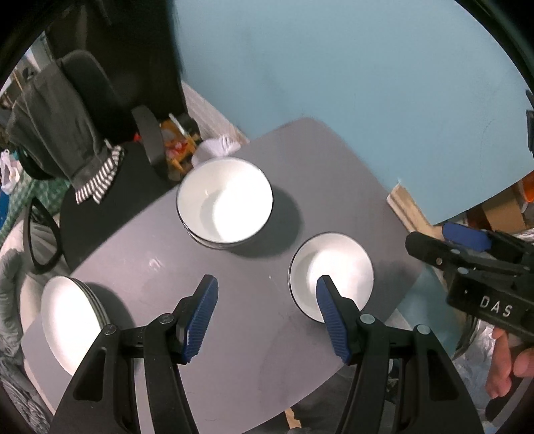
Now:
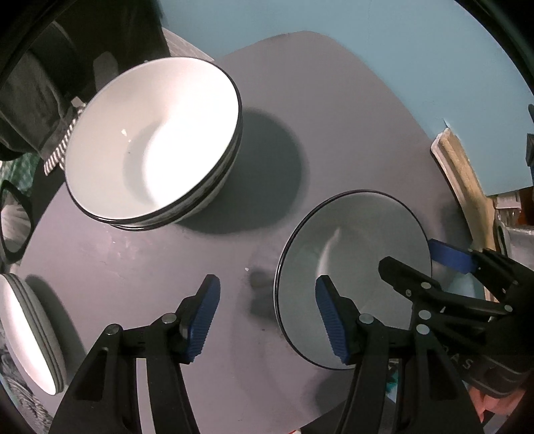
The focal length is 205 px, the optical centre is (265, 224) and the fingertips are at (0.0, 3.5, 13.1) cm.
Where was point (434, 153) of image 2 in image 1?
[389, 203]
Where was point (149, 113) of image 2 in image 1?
[215, 185]
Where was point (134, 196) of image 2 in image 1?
[207, 233]
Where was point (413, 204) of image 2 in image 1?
[371, 241]
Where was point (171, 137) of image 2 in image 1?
[229, 201]
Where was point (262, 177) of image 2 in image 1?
[277, 226]
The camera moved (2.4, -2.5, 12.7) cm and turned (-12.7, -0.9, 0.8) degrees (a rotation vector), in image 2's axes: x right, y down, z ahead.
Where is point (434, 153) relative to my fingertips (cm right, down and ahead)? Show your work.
Same point in image 1: (389, 203)
Lens distortion: too large to triangulate
Estimated depth ≈ 16.6 cm
Right of the camera ≈ 19.6 cm
Down from the camera ≈ -8.2 cm
Offset = (right, down, depth) - fingertips = (19.6, -8.2, 16.6) - (0.0, 3.5, 13.1) = (19.6, -11.7, 3.5) cm
Between the fingers? no
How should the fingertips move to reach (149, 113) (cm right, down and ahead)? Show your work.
Same point in image 1: (215, 185)
Lens distortion: too large to triangulate
Estimated depth ≈ 12.4 cm
Right of the camera ≈ -9.1 cm
Down from the camera ≈ -8.7 cm
Offset = (right, down, depth) - fingertips = (-9.1, -8.7, 12.4) - (0.0, 3.5, 13.1) = (-9.1, -12.2, -0.7) cm
Between the fingers? no
